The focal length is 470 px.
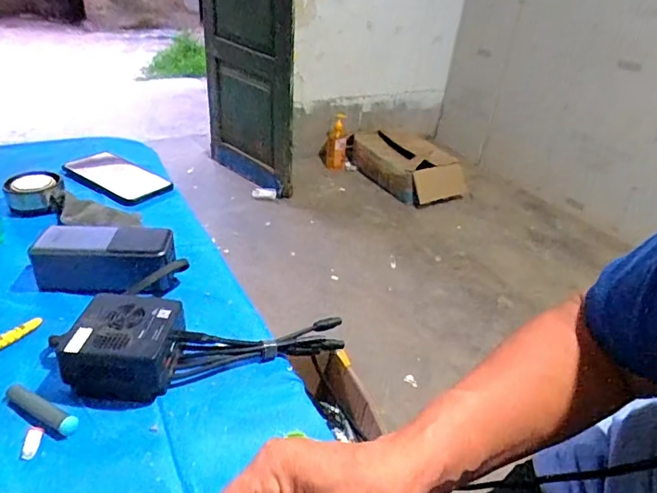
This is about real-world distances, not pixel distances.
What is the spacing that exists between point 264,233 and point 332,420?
0.88m

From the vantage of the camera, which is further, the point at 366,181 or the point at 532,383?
the point at 366,181

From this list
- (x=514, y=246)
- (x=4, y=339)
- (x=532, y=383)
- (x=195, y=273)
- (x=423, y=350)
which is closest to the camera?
(x=532, y=383)

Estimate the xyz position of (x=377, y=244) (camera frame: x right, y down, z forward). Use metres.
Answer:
(0.173, -0.006, 1.649)

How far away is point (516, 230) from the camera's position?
1774 mm

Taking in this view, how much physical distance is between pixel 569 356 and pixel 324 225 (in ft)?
4.67

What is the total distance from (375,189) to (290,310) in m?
0.77

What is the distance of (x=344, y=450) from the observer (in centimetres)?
27.5

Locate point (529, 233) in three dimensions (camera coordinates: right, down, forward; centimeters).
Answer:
(76.6, -4.8, 179.1)

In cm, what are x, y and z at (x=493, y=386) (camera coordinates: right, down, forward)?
(11.4, 9.6, 32.4)

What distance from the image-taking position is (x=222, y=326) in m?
0.47

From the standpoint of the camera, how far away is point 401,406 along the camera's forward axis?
1.16 metres

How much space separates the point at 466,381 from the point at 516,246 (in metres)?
1.48

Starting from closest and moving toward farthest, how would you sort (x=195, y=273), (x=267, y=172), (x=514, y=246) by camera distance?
(x=195, y=273) < (x=514, y=246) < (x=267, y=172)

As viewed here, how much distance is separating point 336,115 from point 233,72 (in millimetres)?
504

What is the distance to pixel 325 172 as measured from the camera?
2.09m

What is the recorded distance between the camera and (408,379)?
3.987 feet

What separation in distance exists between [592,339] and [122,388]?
0.37 metres

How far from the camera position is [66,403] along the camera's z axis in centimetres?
38.0

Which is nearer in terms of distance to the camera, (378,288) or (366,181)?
(378,288)

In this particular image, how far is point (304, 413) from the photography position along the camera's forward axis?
0.39 meters

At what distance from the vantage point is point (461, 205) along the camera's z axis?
6.371 feet

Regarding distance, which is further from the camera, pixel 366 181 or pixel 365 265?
pixel 366 181
